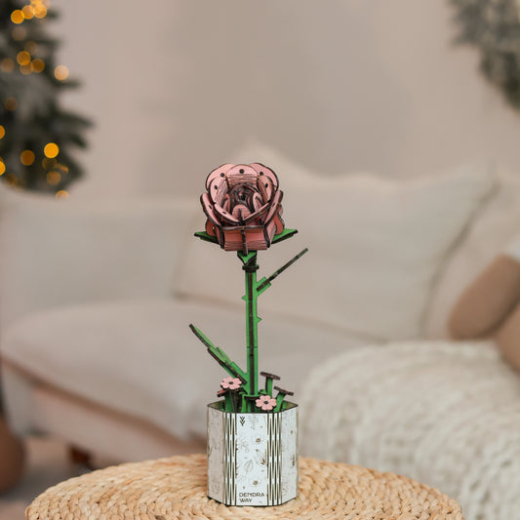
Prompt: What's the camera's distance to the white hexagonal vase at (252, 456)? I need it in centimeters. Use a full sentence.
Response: The white hexagonal vase at (252, 456) lies at roughly 94.0cm from the camera.

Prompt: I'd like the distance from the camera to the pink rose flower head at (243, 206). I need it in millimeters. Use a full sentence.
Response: The pink rose flower head at (243, 206) is at a depth of 942mm.

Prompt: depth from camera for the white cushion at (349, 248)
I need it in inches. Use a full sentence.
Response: The white cushion at (349, 248) has a depth from the camera of 80.3in.

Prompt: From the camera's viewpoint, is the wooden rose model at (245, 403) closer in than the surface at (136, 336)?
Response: yes

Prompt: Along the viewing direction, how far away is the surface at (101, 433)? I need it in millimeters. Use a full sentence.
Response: In camera coordinates, the surface at (101, 433) has a depth of 2016mm.

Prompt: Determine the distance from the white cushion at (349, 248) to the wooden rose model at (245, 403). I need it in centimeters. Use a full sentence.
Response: The vector from the white cushion at (349, 248) to the wooden rose model at (245, 403) has a length of 110.6cm.

